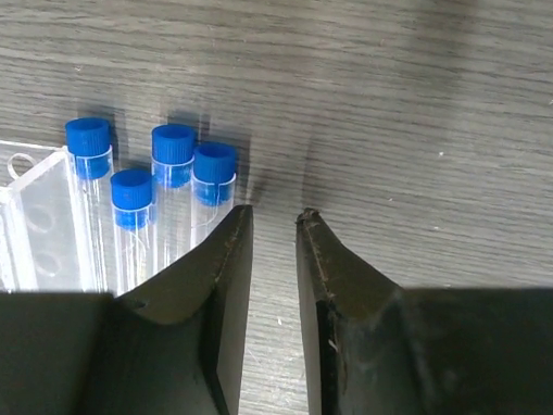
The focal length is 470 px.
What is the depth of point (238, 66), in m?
0.136
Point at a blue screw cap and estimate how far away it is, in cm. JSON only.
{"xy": [86, 128], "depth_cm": 14.0}
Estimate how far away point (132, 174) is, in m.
0.151
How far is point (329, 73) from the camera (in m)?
0.134
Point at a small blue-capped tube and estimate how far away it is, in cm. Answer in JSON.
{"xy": [214, 154], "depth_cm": 13.8}
